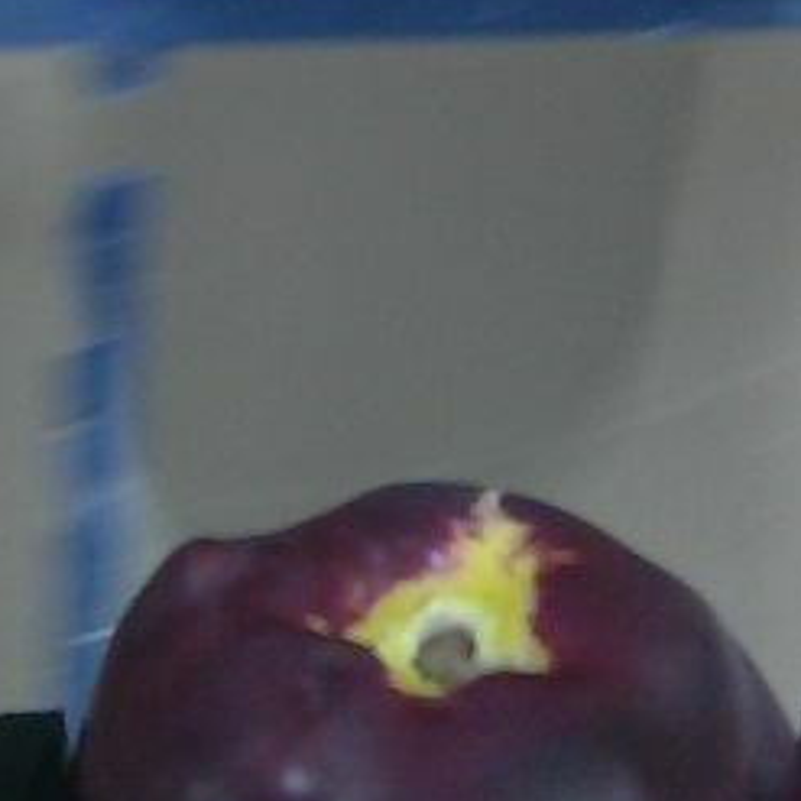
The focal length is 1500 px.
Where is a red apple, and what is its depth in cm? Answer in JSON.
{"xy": [419, 737], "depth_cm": 12.8}
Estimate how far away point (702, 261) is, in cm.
23.5
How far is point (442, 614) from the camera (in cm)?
13.4
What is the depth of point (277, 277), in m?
0.21
